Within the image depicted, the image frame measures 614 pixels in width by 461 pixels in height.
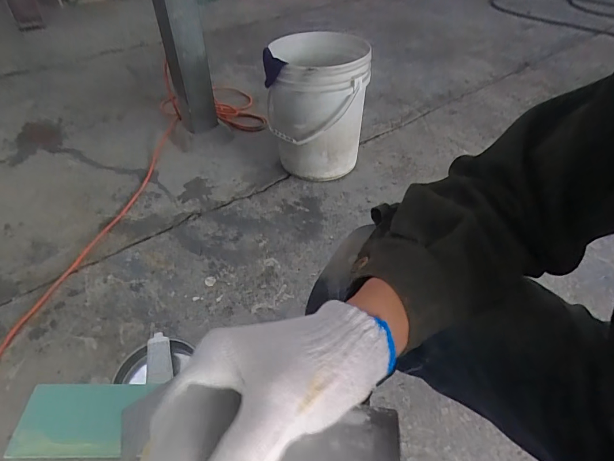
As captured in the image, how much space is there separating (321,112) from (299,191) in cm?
25.2

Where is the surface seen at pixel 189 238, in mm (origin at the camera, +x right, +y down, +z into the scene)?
(-325, 23, 1047)

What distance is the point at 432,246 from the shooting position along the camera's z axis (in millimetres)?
270

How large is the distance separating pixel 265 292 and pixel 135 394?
0.382m

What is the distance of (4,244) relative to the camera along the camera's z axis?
1014 mm

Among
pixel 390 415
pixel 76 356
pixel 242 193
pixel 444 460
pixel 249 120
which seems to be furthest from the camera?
pixel 249 120

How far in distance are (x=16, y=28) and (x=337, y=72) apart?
1828 mm

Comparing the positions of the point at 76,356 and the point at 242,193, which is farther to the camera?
the point at 242,193

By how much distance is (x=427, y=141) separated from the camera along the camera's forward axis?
142.1 cm

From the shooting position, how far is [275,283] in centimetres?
93.9

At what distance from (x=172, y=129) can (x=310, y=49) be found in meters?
0.582

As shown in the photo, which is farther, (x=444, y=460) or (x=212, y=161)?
(x=212, y=161)

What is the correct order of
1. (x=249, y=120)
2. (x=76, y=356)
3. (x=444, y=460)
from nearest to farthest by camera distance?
(x=444, y=460), (x=76, y=356), (x=249, y=120)

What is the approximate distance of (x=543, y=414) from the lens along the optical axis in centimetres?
37.9

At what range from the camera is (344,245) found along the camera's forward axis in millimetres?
391

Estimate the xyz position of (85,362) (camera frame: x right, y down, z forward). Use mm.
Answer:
(-471, 280, 803)

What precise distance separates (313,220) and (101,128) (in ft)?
3.019

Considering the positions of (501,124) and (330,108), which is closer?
(330,108)

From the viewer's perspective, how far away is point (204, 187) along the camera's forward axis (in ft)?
3.986

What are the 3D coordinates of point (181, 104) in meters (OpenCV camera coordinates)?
(-0.444, -0.448, 1.337)

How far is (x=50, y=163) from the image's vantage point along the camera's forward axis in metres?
1.265

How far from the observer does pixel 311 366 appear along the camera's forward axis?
6.98 inches

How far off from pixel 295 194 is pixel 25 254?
29.31 inches
